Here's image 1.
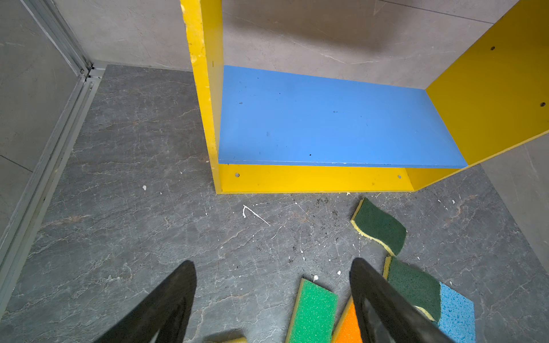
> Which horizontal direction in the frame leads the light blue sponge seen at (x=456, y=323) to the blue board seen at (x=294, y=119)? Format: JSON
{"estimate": "left"}
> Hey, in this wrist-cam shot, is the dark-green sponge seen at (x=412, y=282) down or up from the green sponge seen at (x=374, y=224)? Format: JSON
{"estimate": "down"}
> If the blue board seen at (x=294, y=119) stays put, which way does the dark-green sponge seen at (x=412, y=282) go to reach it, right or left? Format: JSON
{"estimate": "left"}
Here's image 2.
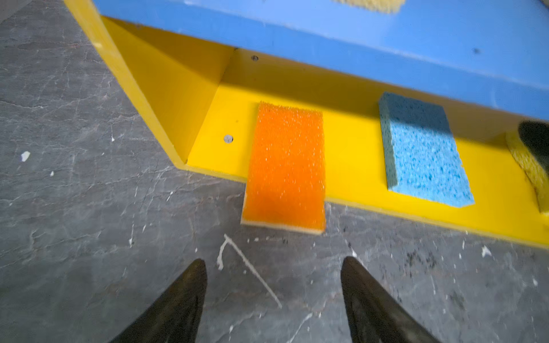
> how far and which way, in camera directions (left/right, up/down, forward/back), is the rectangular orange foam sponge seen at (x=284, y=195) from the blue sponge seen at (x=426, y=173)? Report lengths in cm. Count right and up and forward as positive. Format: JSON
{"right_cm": -14.1, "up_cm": -1.5, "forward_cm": -3.0}
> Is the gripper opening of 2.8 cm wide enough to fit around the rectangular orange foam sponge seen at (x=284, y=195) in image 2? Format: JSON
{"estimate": false}
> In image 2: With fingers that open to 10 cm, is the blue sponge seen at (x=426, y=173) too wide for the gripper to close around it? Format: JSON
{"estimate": false}
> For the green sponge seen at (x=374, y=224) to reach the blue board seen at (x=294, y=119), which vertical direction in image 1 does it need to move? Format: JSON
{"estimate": "up"}
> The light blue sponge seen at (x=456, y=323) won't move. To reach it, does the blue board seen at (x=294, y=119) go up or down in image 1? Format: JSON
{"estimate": "down"}
